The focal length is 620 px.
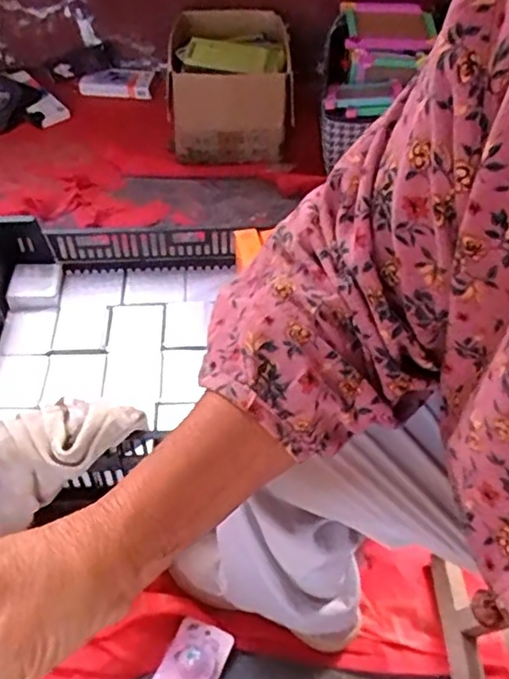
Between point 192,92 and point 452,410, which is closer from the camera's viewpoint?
point 452,410

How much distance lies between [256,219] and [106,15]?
0.755 m

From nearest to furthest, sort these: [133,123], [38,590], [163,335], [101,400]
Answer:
[38,590], [101,400], [163,335], [133,123]

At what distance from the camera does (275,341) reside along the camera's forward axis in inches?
12.34

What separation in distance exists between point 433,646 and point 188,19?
139.9 cm

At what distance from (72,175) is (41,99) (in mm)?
301

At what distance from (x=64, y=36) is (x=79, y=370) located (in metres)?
1.105

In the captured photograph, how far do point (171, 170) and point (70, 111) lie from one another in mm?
344

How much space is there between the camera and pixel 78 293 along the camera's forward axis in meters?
0.952

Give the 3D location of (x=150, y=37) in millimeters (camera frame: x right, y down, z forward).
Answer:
(-267, -778, 1575)

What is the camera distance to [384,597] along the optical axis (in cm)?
73.7

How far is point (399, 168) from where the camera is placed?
0.286 m

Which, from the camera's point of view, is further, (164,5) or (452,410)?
(164,5)

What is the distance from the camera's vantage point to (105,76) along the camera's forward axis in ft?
5.189

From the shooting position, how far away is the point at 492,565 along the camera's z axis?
11.95 inches

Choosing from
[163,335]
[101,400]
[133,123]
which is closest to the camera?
[101,400]

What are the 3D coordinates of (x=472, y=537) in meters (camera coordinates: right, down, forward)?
(0.109, 0.099, 0.311)

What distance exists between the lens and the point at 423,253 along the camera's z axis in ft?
0.963

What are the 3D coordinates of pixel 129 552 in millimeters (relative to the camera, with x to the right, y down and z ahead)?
(-51, 86, 253)

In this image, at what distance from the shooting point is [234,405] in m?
0.304

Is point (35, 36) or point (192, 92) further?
point (35, 36)

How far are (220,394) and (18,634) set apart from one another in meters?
0.134

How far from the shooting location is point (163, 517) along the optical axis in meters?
0.268
